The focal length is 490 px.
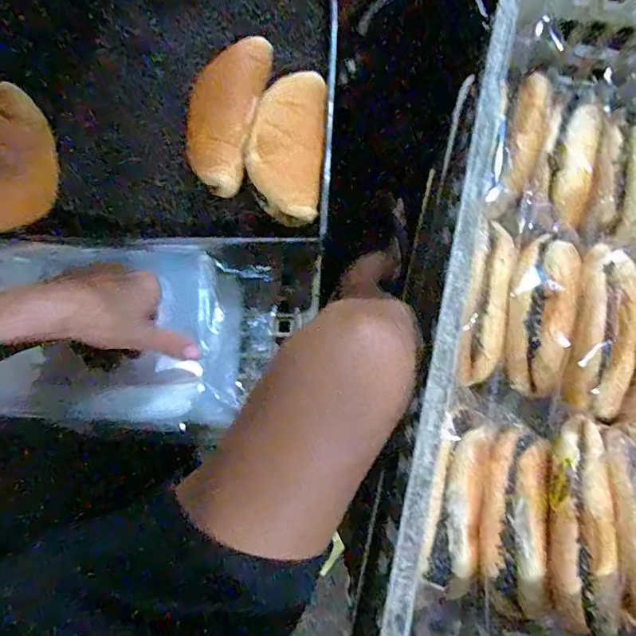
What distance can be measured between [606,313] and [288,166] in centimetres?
31.0

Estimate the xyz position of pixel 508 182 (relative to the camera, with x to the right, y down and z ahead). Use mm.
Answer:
(170, -121, 436)

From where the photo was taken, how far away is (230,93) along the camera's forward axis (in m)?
0.456

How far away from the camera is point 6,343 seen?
32.8 cm

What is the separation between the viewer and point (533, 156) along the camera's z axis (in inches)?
17.56

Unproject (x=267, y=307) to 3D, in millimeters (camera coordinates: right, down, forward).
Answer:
(-52, -11, 509)

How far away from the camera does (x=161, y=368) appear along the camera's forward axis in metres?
0.452

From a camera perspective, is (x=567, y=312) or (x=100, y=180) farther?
(x=100, y=180)

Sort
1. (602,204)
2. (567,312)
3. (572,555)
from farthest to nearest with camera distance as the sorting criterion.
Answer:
(602,204) → (567,312) → (572,555)

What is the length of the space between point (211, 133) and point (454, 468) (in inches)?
14.24

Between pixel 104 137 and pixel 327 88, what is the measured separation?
0.738ft

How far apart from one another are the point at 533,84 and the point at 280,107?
0.770ft

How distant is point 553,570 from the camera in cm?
35.4

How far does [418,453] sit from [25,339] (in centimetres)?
27.4

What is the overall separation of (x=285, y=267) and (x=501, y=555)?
1.039 feet

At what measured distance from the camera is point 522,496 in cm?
37.0

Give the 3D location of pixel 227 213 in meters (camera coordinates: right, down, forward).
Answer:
(-0.095, -0.110, 0.518)

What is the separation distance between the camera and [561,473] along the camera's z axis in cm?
37.1

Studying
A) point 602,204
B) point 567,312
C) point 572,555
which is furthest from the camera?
point 602,204

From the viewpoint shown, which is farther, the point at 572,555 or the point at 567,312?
the point at 567,312

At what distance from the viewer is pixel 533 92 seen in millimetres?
442

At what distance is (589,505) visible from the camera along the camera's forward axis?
13.81 inches
